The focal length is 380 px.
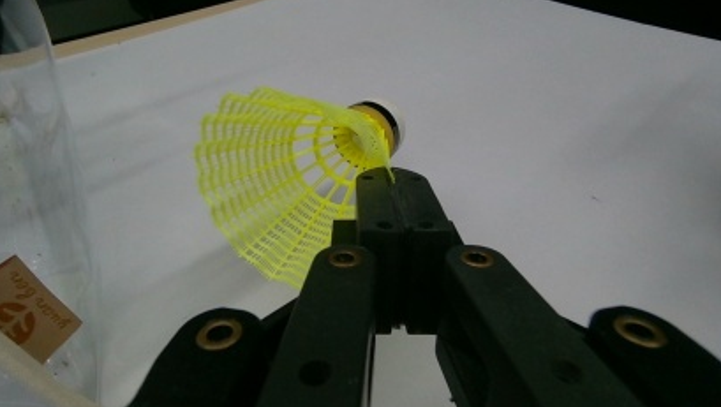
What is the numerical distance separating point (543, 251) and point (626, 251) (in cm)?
3.9

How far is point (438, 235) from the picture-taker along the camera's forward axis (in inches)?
3.26

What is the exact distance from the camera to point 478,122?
25.0 centimetres

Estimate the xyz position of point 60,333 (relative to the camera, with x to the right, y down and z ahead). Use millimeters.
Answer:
(-96, 42, 122)

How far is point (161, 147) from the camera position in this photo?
22.9 cm

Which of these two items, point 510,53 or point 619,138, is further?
point 510,53

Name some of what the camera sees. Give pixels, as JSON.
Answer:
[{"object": "yellow mesh-skirted shuttlecock", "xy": [281, 178]}]

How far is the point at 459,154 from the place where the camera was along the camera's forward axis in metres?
0.227

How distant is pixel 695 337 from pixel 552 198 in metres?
0.082

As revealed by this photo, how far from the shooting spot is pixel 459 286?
0.225 ft

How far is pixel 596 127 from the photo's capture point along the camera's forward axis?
0.247 metres

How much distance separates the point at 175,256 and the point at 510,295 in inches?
6.02

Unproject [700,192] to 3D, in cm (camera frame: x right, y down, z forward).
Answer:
(18.4, -0.6, 20.4)

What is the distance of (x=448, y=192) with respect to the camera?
0.665ft

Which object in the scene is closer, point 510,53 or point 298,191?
point 298,191

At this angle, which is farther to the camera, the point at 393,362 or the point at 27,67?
the point at 27,67

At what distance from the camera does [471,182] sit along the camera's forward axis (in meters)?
0.209

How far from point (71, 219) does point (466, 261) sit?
0.648 feet
